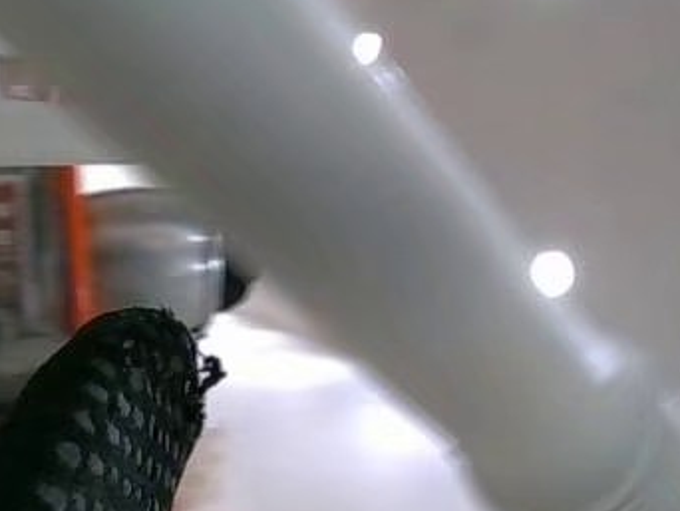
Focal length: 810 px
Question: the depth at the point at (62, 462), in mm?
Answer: I'd estimate 66 mm.

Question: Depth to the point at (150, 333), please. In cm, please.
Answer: Roughly 9 cm from the viewpoint.

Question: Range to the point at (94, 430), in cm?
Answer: That's 7 cm.

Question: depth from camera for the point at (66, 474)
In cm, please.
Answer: It's 7 cm away.

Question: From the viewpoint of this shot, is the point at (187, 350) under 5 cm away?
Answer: No.

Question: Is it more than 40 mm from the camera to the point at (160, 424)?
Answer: Yes.

